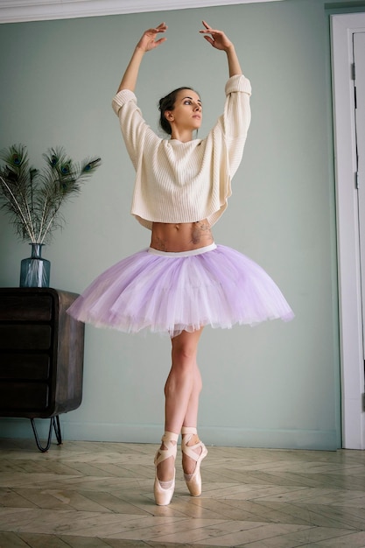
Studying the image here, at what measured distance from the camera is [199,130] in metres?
3.32

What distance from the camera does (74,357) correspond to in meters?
3.08

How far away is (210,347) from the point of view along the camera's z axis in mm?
3182

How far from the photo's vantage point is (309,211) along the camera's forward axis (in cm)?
320

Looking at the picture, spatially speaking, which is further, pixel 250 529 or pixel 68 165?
pixel 68 165

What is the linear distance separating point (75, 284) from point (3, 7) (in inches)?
75.7

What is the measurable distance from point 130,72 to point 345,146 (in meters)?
1.68

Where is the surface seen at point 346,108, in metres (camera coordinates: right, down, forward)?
(0.98, -0.99, 3.26)

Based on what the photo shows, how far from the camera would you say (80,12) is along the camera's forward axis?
11.7ft

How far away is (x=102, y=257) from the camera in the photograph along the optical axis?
337 cm

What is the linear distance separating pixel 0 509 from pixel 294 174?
93.9 inches

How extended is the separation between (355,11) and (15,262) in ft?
8.68

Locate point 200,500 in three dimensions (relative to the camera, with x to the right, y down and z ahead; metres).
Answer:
(0.06, 0.75, 1.81)

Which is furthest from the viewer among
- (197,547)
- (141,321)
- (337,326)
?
(337,326)

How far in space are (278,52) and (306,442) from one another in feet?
7.59

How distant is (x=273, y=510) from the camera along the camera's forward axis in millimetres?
1688

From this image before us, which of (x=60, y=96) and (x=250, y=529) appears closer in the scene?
(x=250, y=529)

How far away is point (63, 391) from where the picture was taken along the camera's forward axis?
114 inches

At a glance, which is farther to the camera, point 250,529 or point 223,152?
point 223,152

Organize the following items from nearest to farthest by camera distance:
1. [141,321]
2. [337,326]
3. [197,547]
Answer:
[197,547], [141,321], [337,326]

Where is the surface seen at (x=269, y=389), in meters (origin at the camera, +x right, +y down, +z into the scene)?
(0.49, 0.66, 3.11)

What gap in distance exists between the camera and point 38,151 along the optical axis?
3502 mm

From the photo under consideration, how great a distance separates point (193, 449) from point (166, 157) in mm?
1020
